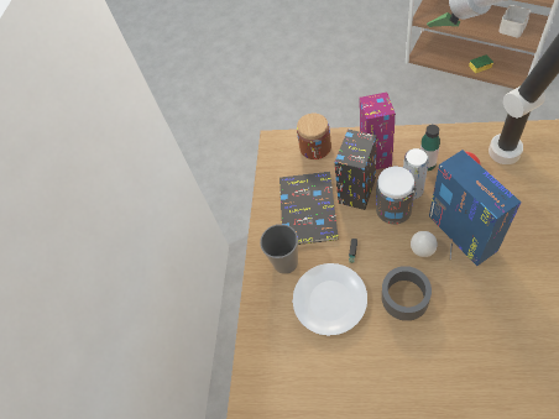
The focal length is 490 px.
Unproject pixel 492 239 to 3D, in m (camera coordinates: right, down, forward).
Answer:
(0.422, 0.060, 0.947)

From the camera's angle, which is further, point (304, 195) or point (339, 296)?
point (304, 195)

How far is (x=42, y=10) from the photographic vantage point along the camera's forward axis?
2.717 feet

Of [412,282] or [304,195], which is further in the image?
[304,195]

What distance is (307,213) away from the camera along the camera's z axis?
1.154 metres

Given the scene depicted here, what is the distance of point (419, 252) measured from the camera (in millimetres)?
1033

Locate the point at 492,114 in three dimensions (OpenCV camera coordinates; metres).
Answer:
(0.956, -0.425, 2.109)

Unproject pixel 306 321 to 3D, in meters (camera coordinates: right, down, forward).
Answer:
(0.055, 0.229, 1.017)

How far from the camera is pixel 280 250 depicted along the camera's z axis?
111.1 cm

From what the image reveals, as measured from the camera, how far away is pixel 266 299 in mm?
1073

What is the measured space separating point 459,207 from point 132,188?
71.9 cm

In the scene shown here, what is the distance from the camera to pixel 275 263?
1.043 meters

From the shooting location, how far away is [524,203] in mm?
1094

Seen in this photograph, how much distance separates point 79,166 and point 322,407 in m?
0.635

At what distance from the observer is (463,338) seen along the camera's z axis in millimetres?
965

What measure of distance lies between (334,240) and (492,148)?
1.470ft

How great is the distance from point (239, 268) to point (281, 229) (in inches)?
34.85

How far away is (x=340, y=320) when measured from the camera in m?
1.015

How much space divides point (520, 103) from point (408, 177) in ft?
0.920

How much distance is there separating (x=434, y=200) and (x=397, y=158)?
20.3 centimetres
